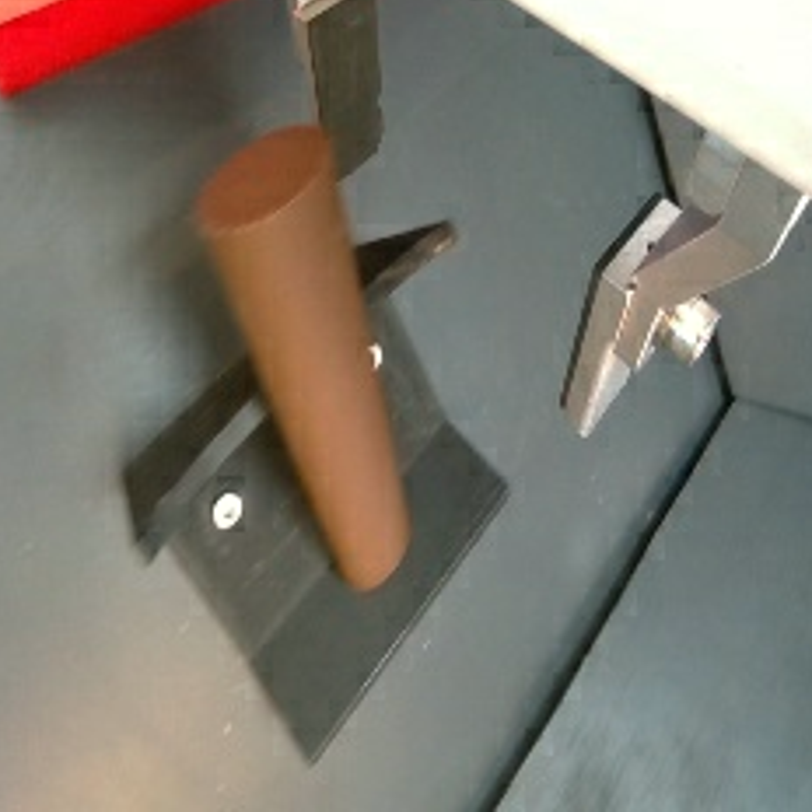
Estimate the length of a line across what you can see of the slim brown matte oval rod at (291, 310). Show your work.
Physical size ~ 14.4 cm
Endpoints: (255, 142), (350, 584)
Apparent size = sqrt((350 - 255)**2 + (584 - 142)**2) = 452 px
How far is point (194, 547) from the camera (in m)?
0.210
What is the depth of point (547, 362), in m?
0.312
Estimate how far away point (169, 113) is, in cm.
20.6
